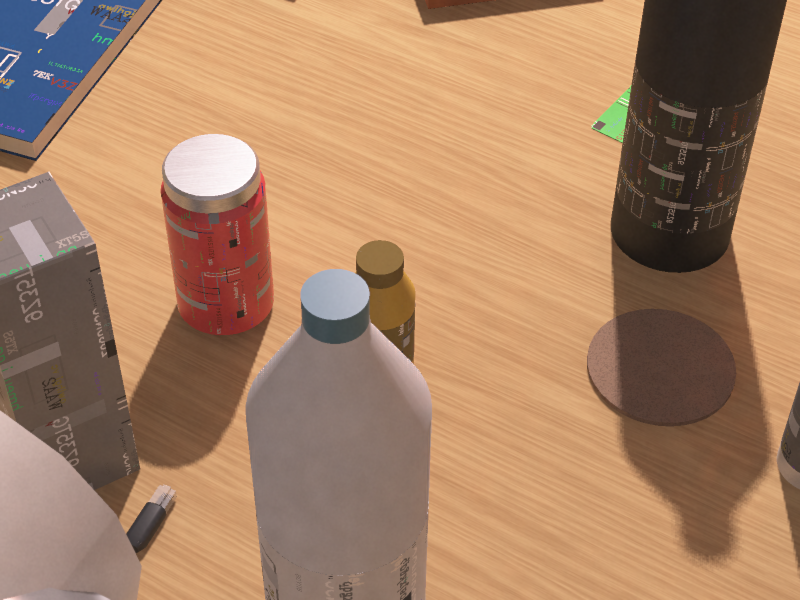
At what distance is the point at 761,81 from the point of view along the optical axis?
994 mm

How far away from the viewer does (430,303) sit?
108.4 centimetres

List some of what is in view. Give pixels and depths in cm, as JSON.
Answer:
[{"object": "bottle", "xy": [340, 455], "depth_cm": 69.3}, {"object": "jar", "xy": [218, 233], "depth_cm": 98.3}]

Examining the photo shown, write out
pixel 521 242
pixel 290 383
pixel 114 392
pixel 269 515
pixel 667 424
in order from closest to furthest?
pixel 290 383, pixel 269 515, pixel 114 392, pixel 667 424, pixel 521 242

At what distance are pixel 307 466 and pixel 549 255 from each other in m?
0.459

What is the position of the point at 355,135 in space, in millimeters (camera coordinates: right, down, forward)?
(-35, -128, 1202)

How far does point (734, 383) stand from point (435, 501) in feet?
0.729

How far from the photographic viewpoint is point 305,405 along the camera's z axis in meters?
0.688

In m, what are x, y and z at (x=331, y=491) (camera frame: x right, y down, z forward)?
(-0.031, 0.087, 0.703)

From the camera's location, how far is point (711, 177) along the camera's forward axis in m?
1.038

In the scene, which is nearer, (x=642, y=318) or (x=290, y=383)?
(x=290, y=383)

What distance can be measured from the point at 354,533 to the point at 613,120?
0.580m

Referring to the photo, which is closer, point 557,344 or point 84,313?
point 84,313

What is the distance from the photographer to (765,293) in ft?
3.587

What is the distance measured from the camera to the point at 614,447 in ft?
3.285

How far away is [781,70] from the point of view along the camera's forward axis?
125.9cm

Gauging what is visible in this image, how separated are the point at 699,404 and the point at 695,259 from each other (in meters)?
0.126

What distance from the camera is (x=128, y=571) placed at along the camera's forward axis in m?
0.454
